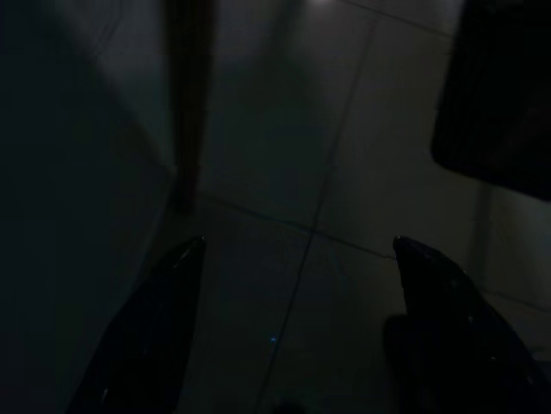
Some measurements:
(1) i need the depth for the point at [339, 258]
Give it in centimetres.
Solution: Approximately 67.0 centimetres.
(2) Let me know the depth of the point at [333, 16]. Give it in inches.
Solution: 33.1 inches or so.
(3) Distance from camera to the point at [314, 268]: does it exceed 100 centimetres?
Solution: Nope
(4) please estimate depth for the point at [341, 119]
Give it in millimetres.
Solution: Maybe 775 millimetres.
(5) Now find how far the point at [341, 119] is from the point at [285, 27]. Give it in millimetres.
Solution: It's about 280 millimetres.
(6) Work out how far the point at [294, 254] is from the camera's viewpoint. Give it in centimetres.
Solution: That's 67.7 centimetres.
